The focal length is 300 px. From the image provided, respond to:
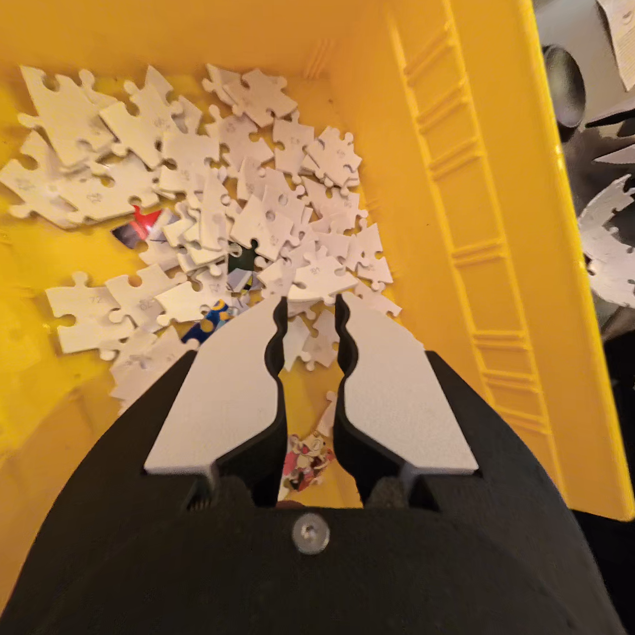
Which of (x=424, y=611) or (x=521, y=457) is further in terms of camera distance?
(x=521, y=457)

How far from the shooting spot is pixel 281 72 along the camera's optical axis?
0.175m

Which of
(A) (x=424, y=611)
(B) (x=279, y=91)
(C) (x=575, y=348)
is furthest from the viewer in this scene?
(B) (x=279, y=91)

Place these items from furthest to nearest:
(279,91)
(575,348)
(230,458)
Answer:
(279,91)
(575,348)
(230,458)

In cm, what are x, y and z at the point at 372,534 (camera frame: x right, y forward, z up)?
(0.9, 4.8, -3.5)

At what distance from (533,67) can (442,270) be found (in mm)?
88

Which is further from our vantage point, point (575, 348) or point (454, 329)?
point (454, 329)

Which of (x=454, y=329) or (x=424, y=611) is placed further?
(x=454, y=329)

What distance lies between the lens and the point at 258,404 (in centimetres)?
7.5

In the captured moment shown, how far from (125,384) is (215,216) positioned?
0.295 ft

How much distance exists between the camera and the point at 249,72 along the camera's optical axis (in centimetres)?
16.7

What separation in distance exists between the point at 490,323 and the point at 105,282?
18.7cm

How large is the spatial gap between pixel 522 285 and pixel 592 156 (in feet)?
1.019

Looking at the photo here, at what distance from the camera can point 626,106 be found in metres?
0.291

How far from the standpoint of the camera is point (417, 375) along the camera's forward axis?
85 mm

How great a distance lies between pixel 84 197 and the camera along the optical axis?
0.431ft

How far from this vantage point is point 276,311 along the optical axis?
113mm

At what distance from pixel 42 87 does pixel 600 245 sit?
44.7 cm

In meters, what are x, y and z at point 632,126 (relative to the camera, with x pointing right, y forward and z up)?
(0.325, 0.322, 0.196)

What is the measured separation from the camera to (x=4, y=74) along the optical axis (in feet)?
0.401

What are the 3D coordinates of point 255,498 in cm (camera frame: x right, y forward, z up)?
(-3.2, 15.6, -9.4)

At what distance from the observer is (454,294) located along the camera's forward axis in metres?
0.172

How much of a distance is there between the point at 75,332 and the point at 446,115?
19.3cm
